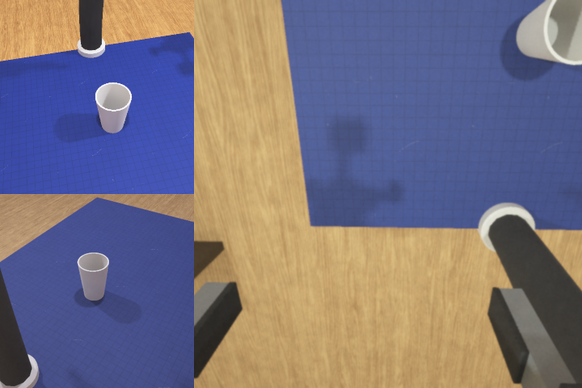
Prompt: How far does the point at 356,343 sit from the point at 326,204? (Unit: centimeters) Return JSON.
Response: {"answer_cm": 125.0}

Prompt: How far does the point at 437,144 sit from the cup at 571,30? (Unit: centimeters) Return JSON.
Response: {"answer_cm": 21.9}

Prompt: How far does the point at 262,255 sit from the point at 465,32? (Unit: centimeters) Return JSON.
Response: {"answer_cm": 123.3}

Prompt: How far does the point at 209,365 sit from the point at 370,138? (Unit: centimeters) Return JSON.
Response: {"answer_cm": 181.0}

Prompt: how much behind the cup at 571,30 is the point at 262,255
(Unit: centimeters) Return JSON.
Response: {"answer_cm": 95.5}

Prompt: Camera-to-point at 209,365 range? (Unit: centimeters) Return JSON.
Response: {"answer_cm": 160.9}

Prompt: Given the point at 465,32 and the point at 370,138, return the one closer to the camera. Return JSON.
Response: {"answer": "point at 465,32"}

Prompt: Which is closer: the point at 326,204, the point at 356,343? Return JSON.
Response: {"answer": "point at 326,204"}

